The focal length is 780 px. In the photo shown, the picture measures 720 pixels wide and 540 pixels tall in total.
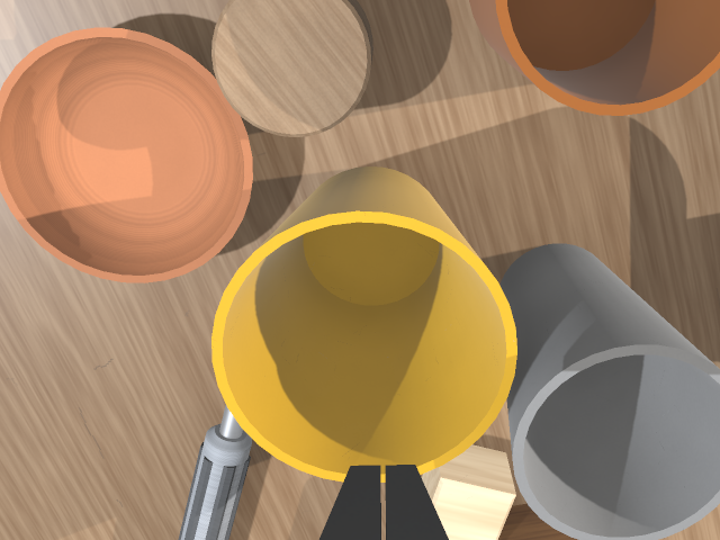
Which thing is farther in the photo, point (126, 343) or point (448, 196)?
point (126, 343)

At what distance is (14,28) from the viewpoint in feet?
0.921

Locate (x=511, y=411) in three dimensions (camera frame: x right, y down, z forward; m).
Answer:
(0.044, 0.041, 0.226)

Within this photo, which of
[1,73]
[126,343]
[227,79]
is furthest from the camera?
[126,343]

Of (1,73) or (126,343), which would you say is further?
(126,343)

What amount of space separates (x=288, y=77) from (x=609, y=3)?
115 millimetres

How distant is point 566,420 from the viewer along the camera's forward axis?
0.271 m

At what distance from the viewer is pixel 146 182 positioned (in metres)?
0.296

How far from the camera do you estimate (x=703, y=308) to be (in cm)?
31.1

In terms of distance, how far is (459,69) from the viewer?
28.0 cm

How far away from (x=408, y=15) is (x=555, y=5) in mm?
51

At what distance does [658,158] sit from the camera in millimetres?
289

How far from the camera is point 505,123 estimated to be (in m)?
0.287

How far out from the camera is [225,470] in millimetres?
323

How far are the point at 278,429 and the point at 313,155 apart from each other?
0.359 feet

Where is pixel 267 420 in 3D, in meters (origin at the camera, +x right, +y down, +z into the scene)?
(-0.027, 0.044, 0.231)

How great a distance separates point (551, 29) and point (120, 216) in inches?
6.81
